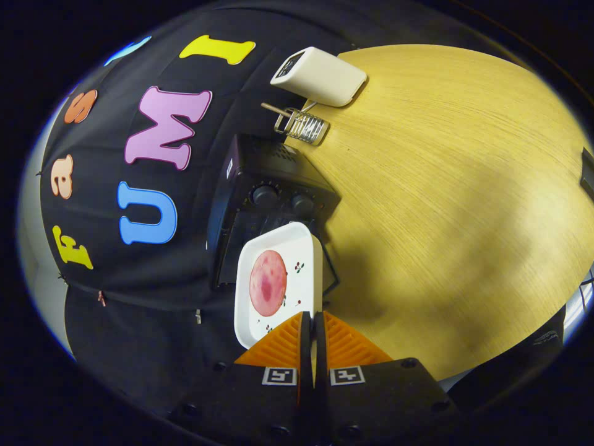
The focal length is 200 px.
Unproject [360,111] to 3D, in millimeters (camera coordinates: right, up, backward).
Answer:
(129, 279, -360)

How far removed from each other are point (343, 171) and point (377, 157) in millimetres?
89

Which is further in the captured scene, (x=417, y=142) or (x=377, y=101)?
(x=377, y=101)

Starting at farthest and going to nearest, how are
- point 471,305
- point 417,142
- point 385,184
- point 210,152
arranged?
point 210,152, point 385,184, point 417,142, point 471,305

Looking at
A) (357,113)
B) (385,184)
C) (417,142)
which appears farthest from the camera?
(357,113)

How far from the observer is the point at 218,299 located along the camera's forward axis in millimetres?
946

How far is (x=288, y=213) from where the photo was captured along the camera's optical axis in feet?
1.11

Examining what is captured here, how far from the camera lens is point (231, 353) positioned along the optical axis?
2.696 feet

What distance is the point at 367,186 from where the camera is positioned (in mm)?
331

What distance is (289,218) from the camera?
0.35 meters

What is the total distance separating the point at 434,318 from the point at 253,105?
2.825 ft

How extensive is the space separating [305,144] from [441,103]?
0.40m

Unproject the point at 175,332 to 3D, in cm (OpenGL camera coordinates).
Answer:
(-67.3, -64.9, -78.4)

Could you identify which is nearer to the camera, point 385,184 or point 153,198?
point 385,184

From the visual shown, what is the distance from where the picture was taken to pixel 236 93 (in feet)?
1.90

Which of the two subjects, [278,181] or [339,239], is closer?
[278,181]

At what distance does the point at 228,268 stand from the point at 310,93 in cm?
46.7

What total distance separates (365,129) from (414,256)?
0.936 feet

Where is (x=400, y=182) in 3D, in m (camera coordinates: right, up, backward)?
(0.153, 0.072, -0.270)

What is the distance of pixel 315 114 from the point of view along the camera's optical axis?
52.7 centimetres

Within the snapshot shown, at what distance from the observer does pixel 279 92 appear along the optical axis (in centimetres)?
62.7

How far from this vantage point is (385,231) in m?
0.29

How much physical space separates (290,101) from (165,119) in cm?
49.3
